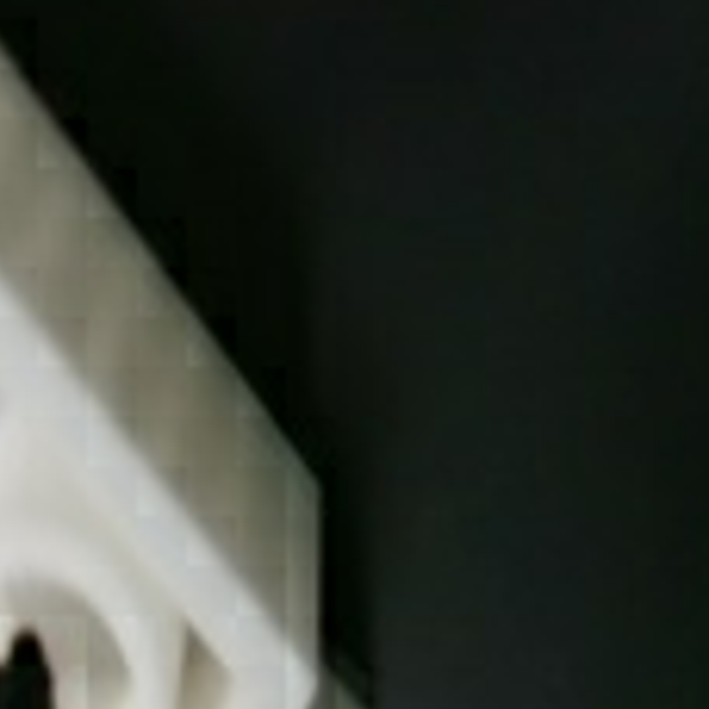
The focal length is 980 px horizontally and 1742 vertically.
From the viewpoint of this photo, pixel (301, 326) is 151 mm away.
distance from pixel (556, 525) to pixel (326, 301) is roughly 44 mm
Seen from the camera, pixel (71, 432) lies at a depth of 127 mm.
